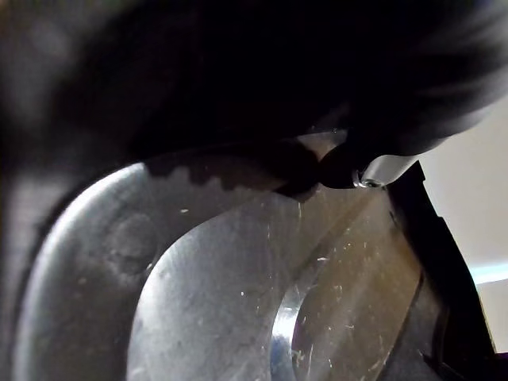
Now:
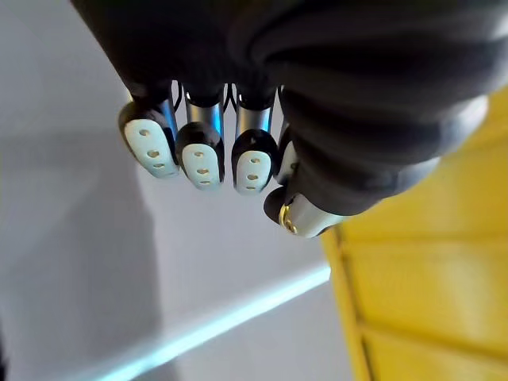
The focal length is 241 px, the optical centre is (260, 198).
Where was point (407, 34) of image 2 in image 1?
on the gripper
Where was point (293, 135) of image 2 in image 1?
on the gripper
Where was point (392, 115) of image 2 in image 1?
on the gripper
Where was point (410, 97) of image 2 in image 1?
on the gripper
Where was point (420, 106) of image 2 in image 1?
on the gripper
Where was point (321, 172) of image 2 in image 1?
on the gripper
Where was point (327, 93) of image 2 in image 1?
on the gripper
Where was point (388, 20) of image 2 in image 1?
on the gripper
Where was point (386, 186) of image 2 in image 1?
on the gripper
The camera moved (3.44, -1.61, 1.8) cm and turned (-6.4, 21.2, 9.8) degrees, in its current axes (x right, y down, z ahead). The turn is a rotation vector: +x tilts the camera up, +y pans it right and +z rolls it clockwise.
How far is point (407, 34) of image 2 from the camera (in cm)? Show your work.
Same point in image 1: it moves with the camera, so can't triangulate
Depth by eye ~ 4.0 cm
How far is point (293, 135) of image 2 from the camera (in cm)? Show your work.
Same point in image 1: it moves with the camera, so can't triangulate
Depth by eye ~ 7.7 cm
